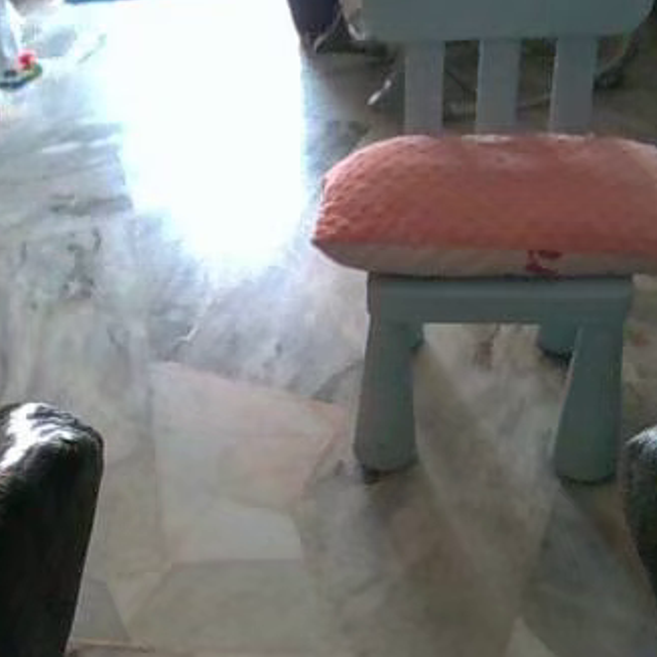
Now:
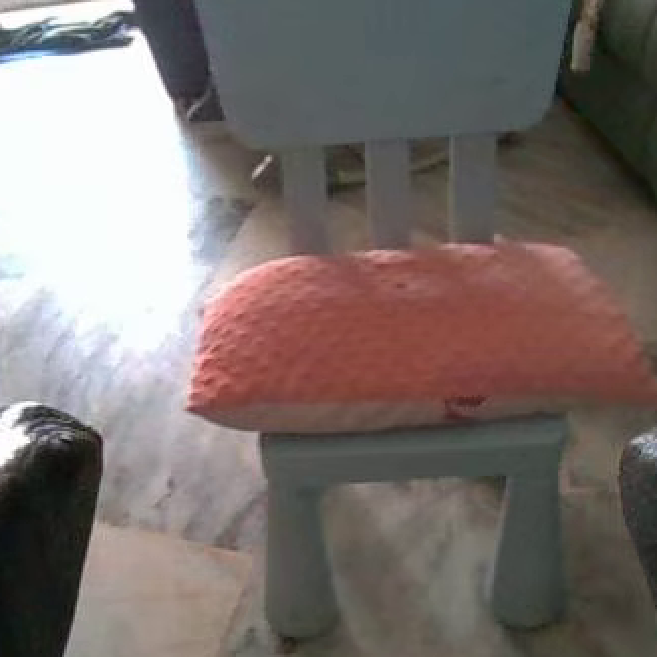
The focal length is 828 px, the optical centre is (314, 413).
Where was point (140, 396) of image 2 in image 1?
[255, 278]
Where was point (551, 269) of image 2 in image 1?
[635, 157]
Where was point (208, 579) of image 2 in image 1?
[306, 423]
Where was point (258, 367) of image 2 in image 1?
[373, 214]
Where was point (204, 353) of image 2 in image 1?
[328, 203]
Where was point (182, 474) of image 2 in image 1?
[289, 342]
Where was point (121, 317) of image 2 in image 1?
[243, 215]
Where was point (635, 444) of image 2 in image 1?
on the gripper
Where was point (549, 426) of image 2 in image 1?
[617, 285]
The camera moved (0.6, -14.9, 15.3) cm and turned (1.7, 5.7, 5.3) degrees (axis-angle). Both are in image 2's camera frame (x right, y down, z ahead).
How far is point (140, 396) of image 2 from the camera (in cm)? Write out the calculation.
Match in image 1: (255, 278)
Lens distortion: small
Without the rotation = (255, 278) rotated by (-1.7, -5.7, -5.3) degrees = (161, 311)
Parallax in y = 311 - 396 = -85 px
Pixels from centre = 311 - 413 = -102 px
Depth = (focal length · move down - pixels from centre · move ahead) / parallax = (828 · (-14.9) - (-102) · 15.3) / (-85) = (-12337.2 - (-1560.6)) / (-85) = -10776.6 / (-85) = 126.8 cm
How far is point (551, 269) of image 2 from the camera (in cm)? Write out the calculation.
Match in image 1: (635, 157)
Lens distortion: small
Without the rotation = (635, 157) rotated by (-1.7, -5.7, -5.3) degrees = (519, 168)
Parallax in y = 168 - 269 = -101 px
Pixels from centre = 168 - 413 = -245 px
Depth = (focal length · move down - pixels from centre · move ahead) / parallax = (828 · (-14.9) - (-245) · 15.3) / (-101) = (-12337.2 - (-3748.5)) / (-101) = -8588.7 / (-101) = 85.0 cm
